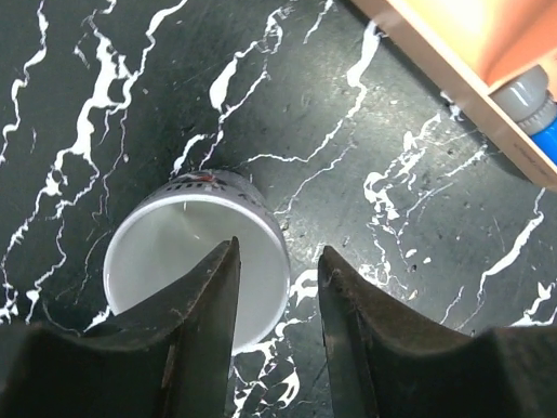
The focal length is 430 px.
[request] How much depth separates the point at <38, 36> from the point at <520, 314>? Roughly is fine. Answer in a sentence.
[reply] It's 60 millimeters farther away.
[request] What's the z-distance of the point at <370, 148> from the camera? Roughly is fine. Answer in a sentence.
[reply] It's 235 millimeters away.
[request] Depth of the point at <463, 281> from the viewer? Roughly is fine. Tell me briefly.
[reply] Depth: 262 millimeters.
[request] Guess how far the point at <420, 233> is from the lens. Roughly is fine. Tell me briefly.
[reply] Approximately 251 millimeters.
